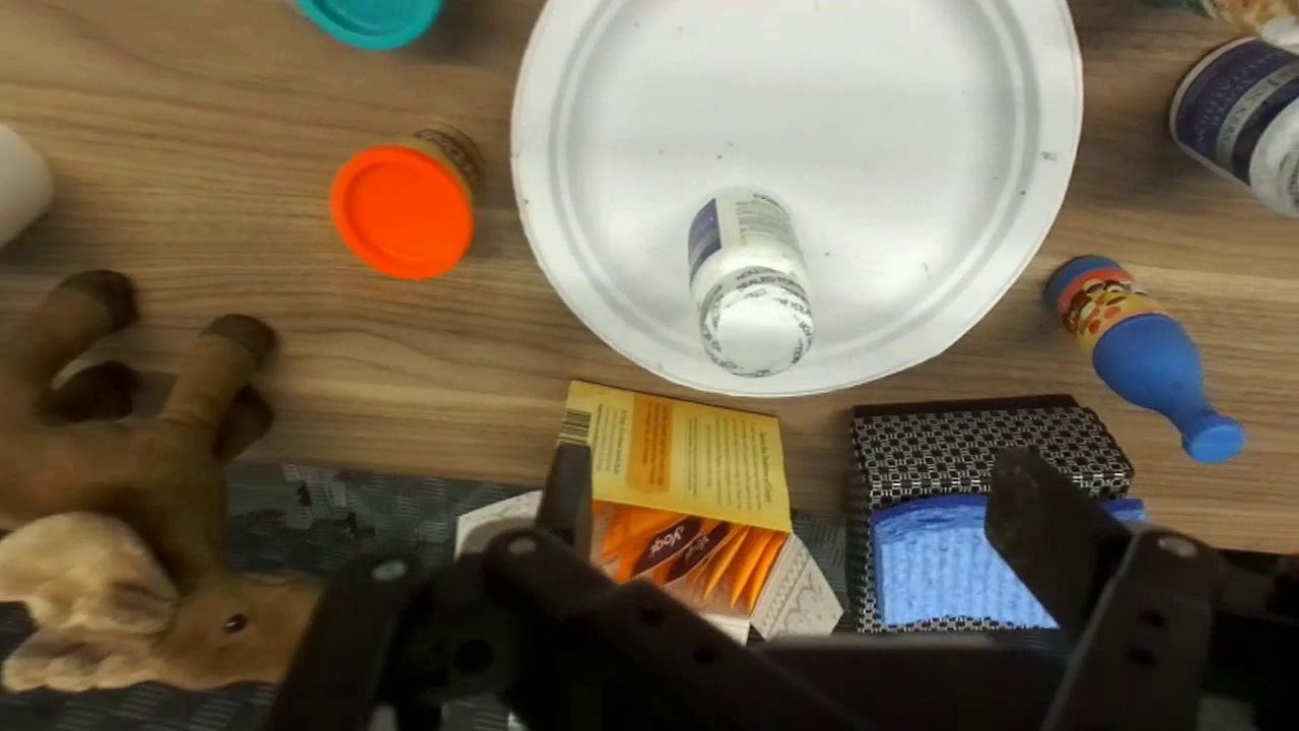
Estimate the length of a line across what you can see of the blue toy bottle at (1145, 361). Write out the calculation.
True span ≈ 3.4 cm
Opposite edges: (1115, 392), (1181, 326)
Apparent span = √((1181 - 1115)² + (392 - 326)²) = 93 px
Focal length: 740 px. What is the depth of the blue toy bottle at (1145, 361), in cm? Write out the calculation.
Distance = focal length · true span / apparent span = 740 · 3.4 / 93 = 27.1 cm
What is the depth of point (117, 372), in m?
0.392
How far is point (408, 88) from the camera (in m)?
0.304
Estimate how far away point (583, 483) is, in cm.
13.9
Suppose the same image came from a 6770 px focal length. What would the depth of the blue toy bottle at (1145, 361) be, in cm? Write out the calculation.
Distance = focal length · true span / apparent span = 6770 · 3.4 / 93 = 247.5 cm
